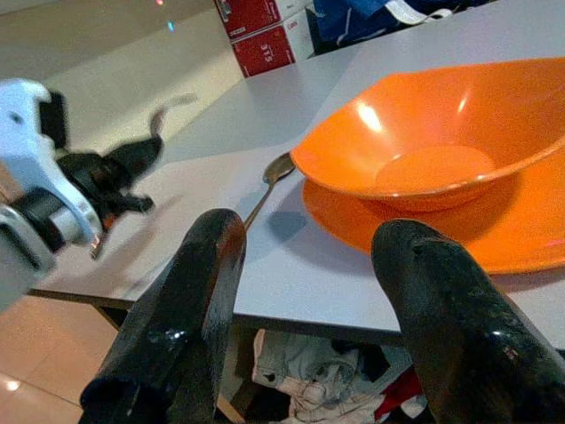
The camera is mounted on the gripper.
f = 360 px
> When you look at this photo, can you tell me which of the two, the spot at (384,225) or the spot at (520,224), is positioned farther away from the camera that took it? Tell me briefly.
The more distant is the spot at (520,224).
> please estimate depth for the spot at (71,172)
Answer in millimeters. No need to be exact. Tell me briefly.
The spot at (71,172) sits about 251mm away.
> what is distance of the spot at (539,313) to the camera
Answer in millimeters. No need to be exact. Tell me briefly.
The depth is 172mm.
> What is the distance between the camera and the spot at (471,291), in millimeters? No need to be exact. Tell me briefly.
It's 64mm away.
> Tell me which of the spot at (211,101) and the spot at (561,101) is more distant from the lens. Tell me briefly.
The spot at (211,101) is deeper.
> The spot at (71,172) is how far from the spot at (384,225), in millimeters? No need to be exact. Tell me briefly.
Roughly 234mm in a straight line.
